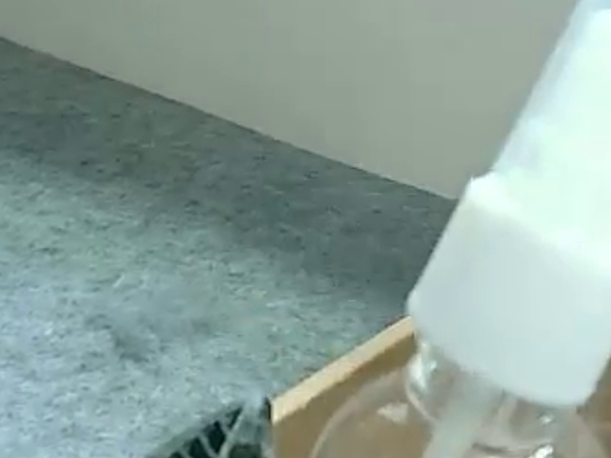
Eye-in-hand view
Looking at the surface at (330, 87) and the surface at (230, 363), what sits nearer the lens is the surface at (230, 363).
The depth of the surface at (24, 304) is 28.7 cm.
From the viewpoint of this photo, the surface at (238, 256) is 32.5 cm away.
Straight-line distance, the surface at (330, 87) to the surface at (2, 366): 21.8 cm.
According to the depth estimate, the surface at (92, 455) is 22.5 cm from the camera.
